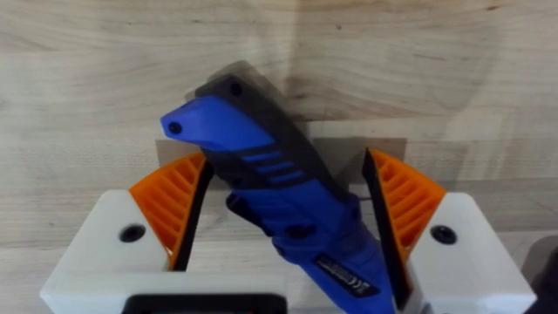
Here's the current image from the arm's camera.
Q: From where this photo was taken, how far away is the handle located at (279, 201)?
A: Looking through the camera, the handle located at (279, 201) is about 17 cm away.
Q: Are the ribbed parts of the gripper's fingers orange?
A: Yes, they are orange.
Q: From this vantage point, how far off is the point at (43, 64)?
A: The point at (43, 64) has a depth from the camera of 17 cm.
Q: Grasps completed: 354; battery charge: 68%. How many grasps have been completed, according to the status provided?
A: A total of 354 grasps have been completed.
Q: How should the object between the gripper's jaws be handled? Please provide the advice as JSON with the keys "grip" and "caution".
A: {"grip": "Close the jaws gently across the middle of the body.", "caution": "Keep clear of the tip, as the tool may contain a blade."}
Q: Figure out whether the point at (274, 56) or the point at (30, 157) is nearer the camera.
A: Of the point at (30, 157) and the point at (274, 56), the one in front from the camera's view is the point at (274, 56).
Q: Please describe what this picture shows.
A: A blue and black hand tool, resembling a utility knife, lies on a pale wooden surface between the two fingers of a gripper.
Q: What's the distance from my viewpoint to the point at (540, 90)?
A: The distance between the camera and the point at (540, 90) comes out to 18 cm.
